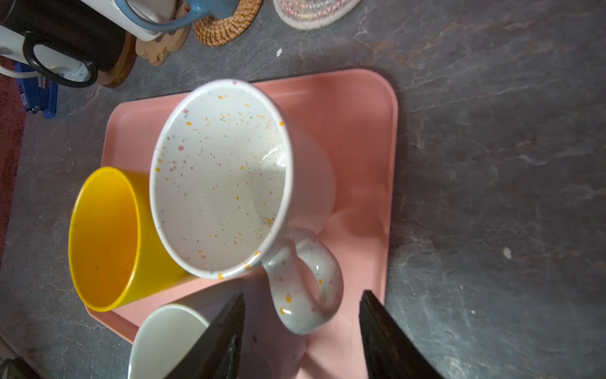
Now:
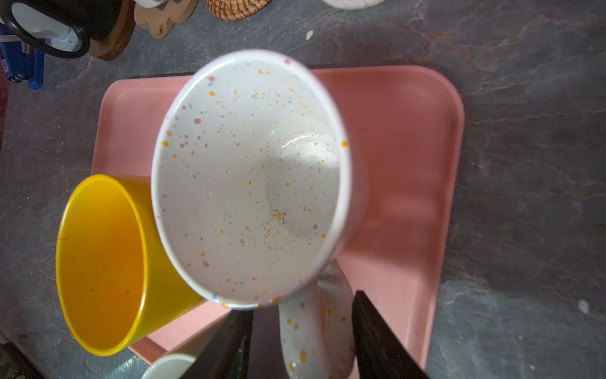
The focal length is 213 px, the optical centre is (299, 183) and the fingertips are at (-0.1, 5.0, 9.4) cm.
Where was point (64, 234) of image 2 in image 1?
[76, 221]
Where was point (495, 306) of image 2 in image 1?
[439, 262]
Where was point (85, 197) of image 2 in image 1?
[94, 187]
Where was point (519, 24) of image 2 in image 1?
[438, 31]
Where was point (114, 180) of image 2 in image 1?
[119, 171]
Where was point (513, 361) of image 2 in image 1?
[457, 309]
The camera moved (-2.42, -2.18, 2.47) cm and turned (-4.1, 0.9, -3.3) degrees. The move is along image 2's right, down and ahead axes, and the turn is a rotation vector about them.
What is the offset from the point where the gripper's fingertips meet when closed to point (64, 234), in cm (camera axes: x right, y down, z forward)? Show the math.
In image 1: (76, 221)
Lens distortion: small
With the camera's turn undone = (76, 221) rotated by (4.1, -0.9, 3.3) degrees = (69, 193)
Parallax in y = 193 - 234 = -41 px
Pixels from centre = 193 - 183 = 10 px
Depth = (focal length * move down - pixels from centre * move ahead) / parallax = (213 * (-2.18) - 10 * 2.47) / (-41) = (-464.34 - 24.7) / (-41) = -489.04 / (-41) = 11.9 cm
Right of the camera ~ -13.2 cm
Down from the camera ~ 2.7 cm
From the fingertips = (right, down, depth) - fingertips = (-13.2, 2.7, 11.9) - (-0.1, 5.0, 9.4) = (-13.1, -2.3, 2.5) cm
Between the fingers? no
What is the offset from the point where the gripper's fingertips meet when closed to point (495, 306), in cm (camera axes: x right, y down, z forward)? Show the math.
In image 1: (439, 262)
Lens distortion: small
With the camera's turn undone = (439, 262) rotated by (4.1, -0.9, 3.3) degrees = (427, 252)
Parallax in x = 427 - 495 = -68 px
Pixels from centre = 427 - 299 = 128 px
Depth = (focal length * move right - pixels from centre * move ahead) / parallax = (213 * (-2.42) - 128 * 2.47) / (-68) = (-515.46 - 316.16) / (-68) = -831.62 / (-68) = 12.2 cm
Right of the camera ~ 11.3 cm
Down from the camera ~ 6.6 cm
From the fingertips = (right, down, depth) - fingertips = (11.3, 6.6, 12.2) - (-0.1, 5.0, 9.4) = (11.4, 1.6, 2.8) cm
Between the fingers? no
